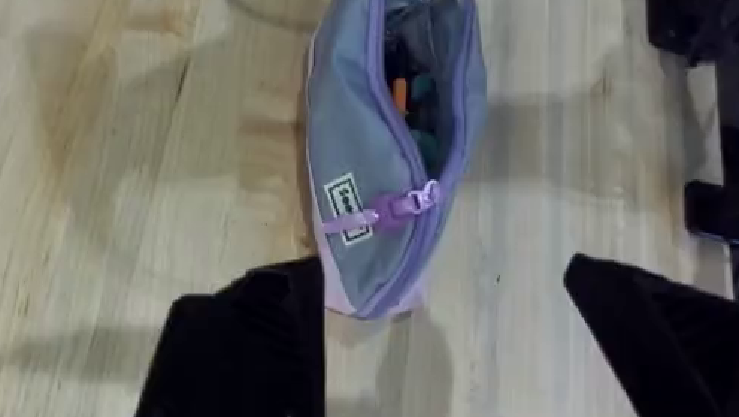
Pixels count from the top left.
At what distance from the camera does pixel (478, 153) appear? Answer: 42.5 cm
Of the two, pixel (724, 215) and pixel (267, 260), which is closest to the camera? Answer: pixel (267, 260)
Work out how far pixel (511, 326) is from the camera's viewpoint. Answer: 39.0 cm
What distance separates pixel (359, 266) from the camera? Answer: 31.8 cm
